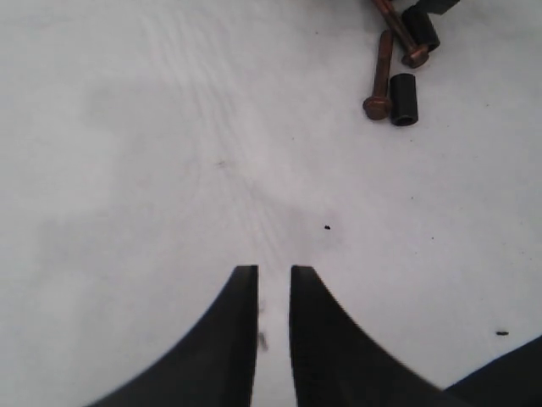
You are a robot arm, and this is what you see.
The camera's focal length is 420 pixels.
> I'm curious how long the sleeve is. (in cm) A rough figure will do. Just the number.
4
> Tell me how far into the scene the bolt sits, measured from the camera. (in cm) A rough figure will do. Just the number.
32
